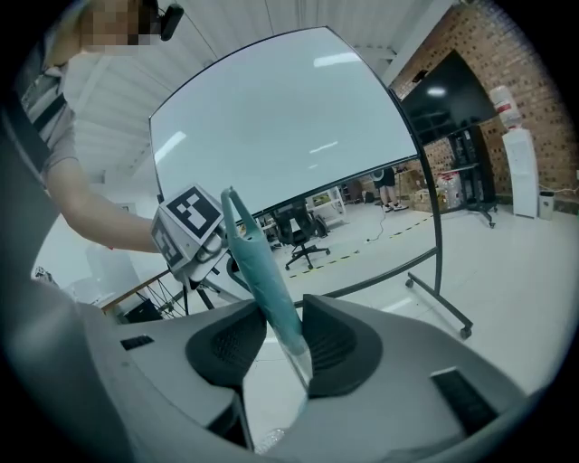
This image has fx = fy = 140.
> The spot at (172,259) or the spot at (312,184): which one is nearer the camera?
spot at (172,259)
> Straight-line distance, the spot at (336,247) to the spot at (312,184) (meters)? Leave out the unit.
1.67
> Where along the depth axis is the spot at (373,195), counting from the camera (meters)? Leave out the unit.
3.68
